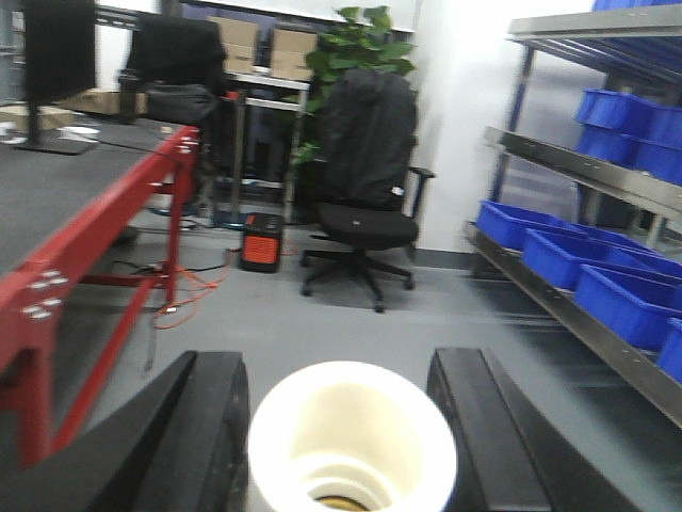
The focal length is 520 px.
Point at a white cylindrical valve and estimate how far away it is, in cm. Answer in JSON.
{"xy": [346, 436], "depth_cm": 10.7}
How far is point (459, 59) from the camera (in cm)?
313.5
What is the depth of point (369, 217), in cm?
264.8
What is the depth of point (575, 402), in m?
2.189
